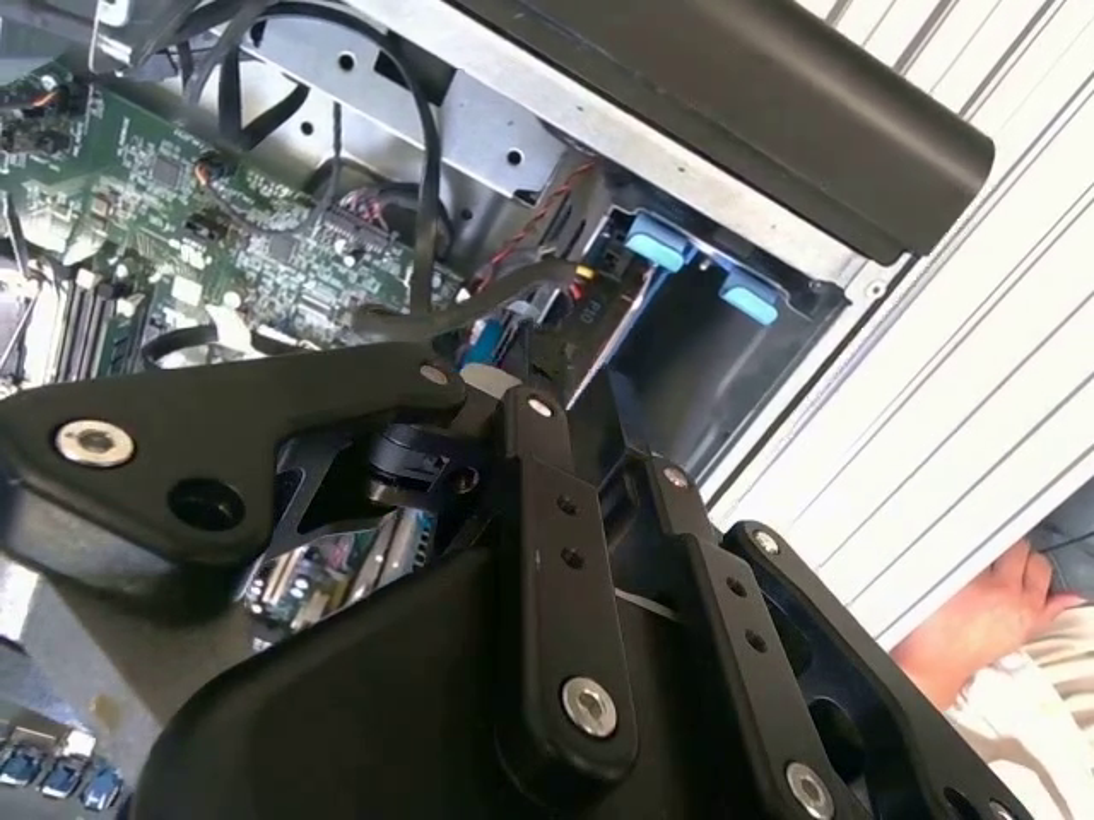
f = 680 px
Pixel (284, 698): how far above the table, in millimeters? 295 mm.
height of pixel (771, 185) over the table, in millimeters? 166 mm.
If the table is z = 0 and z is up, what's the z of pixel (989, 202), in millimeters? 0 mm.
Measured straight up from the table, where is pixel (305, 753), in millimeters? 299 mm.
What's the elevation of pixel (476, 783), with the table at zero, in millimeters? 297 mm.
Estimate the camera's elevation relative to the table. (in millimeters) 334 mm.
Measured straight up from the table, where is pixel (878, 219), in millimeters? 169 mm.
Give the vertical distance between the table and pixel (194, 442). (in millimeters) 271 mm.
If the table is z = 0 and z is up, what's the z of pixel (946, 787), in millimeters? 288 mm.
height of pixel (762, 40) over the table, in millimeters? 165 mm.
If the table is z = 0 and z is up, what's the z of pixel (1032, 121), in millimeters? 0 mm.
